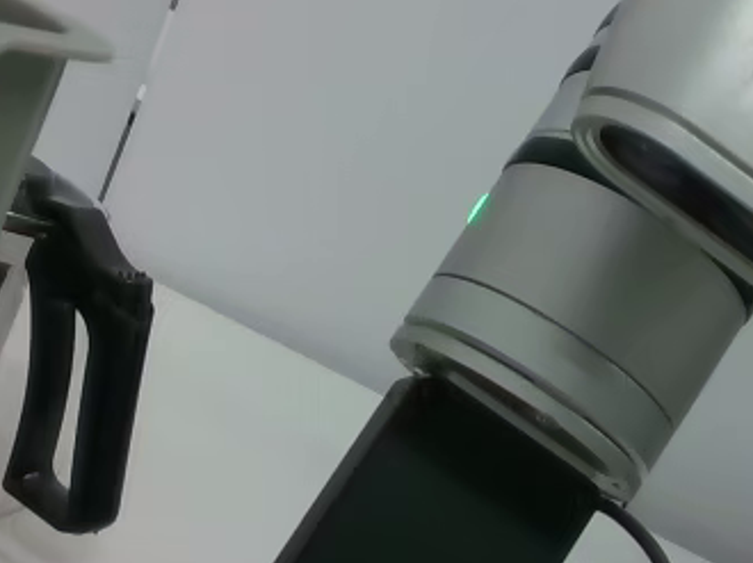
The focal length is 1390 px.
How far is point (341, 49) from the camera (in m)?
0.840
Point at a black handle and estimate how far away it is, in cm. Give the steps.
Position in the image: (81, 272)
Edges: (72, 532), (86, 197)
Apparent size = √((86 - 72)² + (532 - 197)²) = 335 px
Physical size ≈ 11.2 cm
Depth = focal length · physical size / apparent size = 1390 · 11.2 / 335 = 46.5 cm
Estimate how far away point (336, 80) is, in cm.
84.4
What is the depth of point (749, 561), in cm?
83.4
